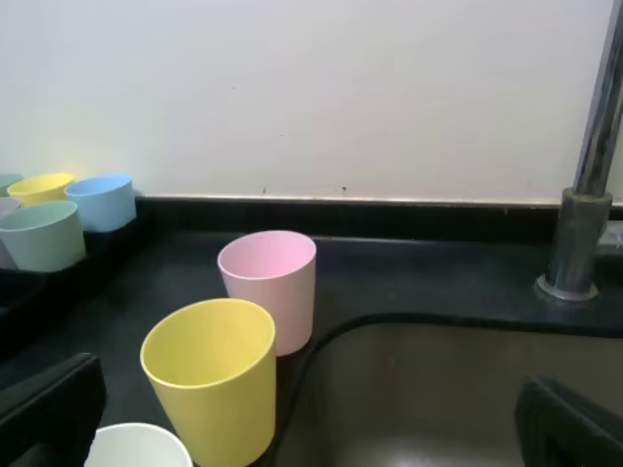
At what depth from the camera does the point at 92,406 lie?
0.306ft

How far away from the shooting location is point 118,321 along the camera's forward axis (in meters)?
0.40

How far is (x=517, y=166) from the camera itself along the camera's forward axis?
44.8 centimetres

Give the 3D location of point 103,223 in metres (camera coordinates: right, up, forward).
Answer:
(-0.241, 0.011, 0.489)

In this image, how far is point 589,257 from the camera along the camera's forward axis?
0.36 meters

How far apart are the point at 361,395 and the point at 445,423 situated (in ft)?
0.20

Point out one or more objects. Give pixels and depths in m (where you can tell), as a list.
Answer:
- faucet (598, 169): 0.337 m
- yellow cup (212, 376)
- pink cup (270, 288): 0.299 m
- white cup (136, 446): 0.260 m

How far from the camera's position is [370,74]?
17.32 inches

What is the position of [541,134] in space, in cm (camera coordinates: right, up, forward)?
(23.3, 10.0, 42.9)

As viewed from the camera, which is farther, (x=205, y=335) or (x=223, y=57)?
(x=223, y=57)

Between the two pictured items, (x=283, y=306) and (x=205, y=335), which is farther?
(x=283, y=306)

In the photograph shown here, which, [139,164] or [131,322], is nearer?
[131,322]

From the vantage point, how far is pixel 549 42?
0.40m

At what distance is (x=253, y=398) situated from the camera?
227mm

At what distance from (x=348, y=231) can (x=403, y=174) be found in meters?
0.09

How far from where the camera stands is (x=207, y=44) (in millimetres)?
463

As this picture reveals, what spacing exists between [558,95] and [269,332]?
1.199 ft

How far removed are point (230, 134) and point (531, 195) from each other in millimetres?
343
